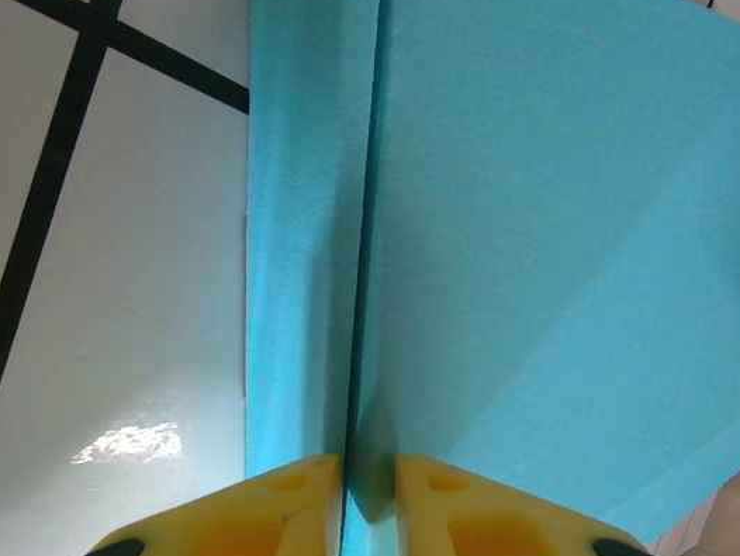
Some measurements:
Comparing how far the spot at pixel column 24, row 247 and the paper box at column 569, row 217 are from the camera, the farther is the paper box at column 569, row 217.
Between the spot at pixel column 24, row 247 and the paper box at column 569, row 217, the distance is 4.4 inches.
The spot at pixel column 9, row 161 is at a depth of 2.9 inches.
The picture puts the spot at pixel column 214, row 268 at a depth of 3.9 inches.
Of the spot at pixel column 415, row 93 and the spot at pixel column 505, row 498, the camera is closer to the spot at pixel column 505, row 498.
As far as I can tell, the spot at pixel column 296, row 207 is 3.6 inches from the camera.
